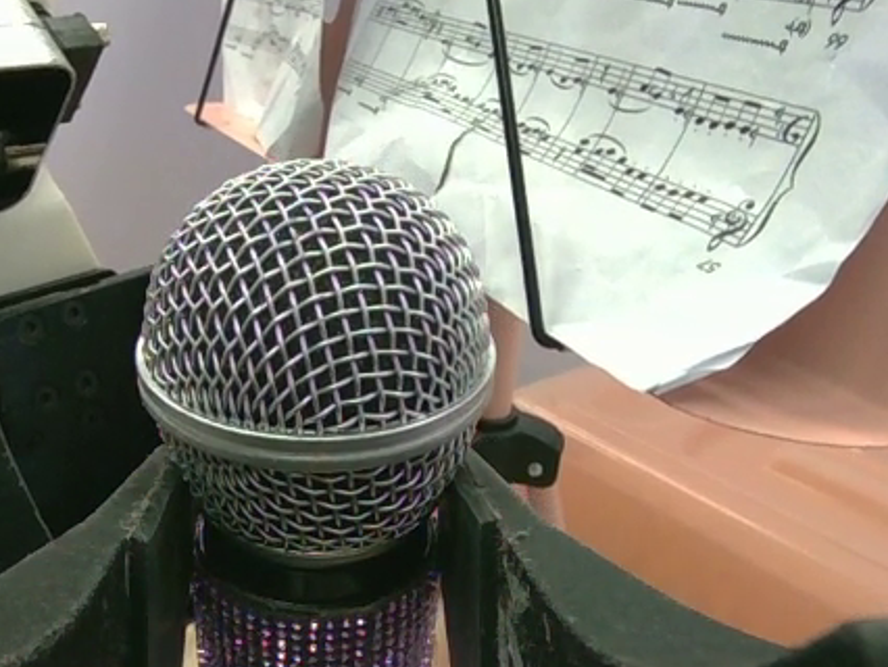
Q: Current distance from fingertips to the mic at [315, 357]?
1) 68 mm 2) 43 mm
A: 2)
